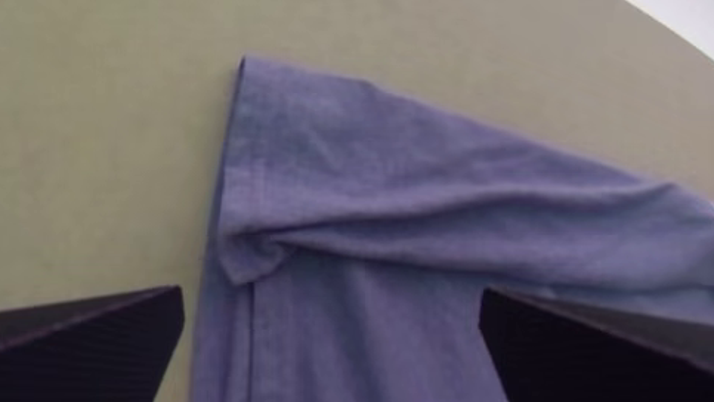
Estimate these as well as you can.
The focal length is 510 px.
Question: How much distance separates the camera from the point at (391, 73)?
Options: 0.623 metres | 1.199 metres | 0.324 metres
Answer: 0.324 metres

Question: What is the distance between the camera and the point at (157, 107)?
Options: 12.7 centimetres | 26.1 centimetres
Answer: 26.1 centimetres

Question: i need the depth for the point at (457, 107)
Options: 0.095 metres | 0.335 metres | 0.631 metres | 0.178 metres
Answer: 0.335 metres

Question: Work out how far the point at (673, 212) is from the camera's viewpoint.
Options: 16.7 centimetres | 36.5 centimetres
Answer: 36.5 centimetres

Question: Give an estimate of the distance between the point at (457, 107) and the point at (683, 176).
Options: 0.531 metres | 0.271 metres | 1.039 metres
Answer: 0.271 metres

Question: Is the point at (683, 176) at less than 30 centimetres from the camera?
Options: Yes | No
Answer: No

